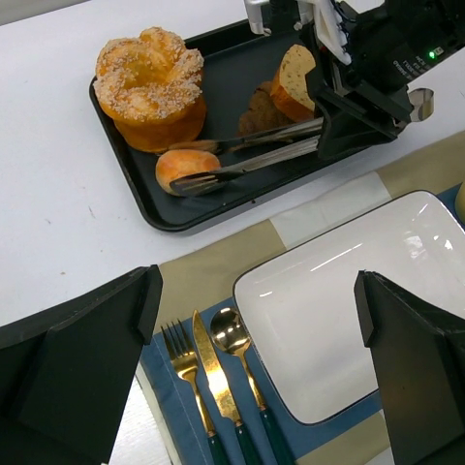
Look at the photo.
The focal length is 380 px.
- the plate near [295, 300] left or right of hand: right
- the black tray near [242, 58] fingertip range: 44.2 centimeters
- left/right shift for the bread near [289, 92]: 2.2 centimeters right
